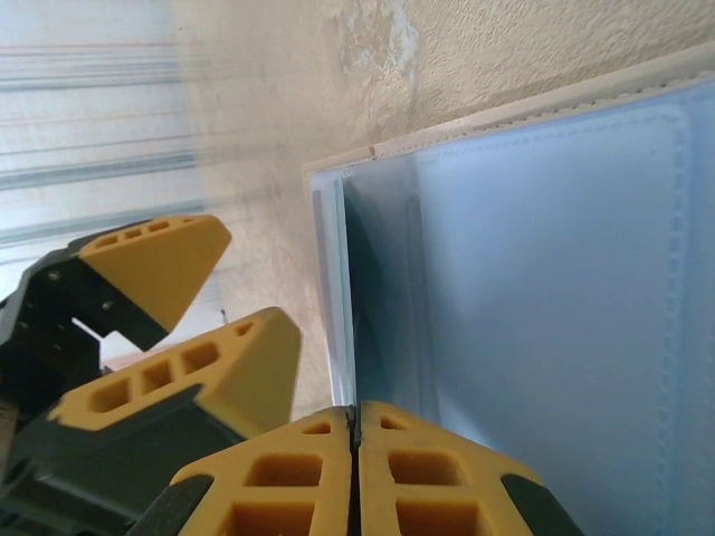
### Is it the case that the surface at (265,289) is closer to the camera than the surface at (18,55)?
Yes

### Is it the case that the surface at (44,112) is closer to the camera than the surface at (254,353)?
No

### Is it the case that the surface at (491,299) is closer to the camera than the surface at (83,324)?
Yes

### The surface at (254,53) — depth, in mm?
215 millimeters

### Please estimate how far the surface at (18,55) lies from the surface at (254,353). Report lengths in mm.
616 millimeters

